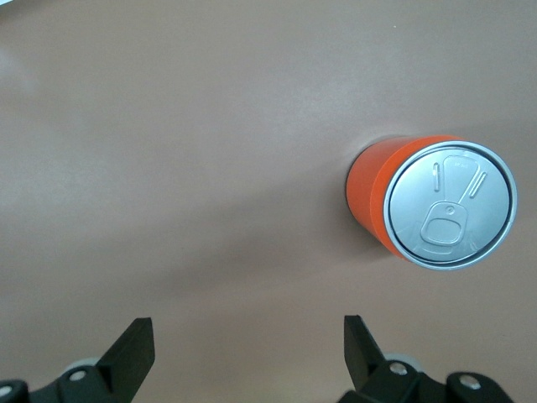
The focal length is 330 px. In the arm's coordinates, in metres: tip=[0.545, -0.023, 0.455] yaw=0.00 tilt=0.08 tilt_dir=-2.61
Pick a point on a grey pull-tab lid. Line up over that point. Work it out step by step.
Grey pull-tab lid: at (450, 201)
Going straight down, the gripper lands at: (279, 197)
Gap right in the picture ≈ 0.224 m
Gap up in the picture ≈ 0.019 m
Picture right, in the arm's axes = (cos(yaw), sin(yaw)) = (cos(0.00), sin(0.00)) = (1.000, 0.000)
Picture up, in the arm's axes = (-sin(yaw), cos(yaw)) = (0.000, 1.000)
Move = gap right * picture right + gap up * picture up = 0.224 * (1.000, 0.000) + 0.019 * (0.000, 1.000) = (0.224, 0.019) m
New position = tip + move = (0.545, -0.023) + (0.224, 0.019) = (0.769, -0.004) m
Length of the move = sqrt(0.224^2 + 0.019^2) = 0.225 m
Lined up already (within 0.02 m)? 0.225 >= 0.02, so no
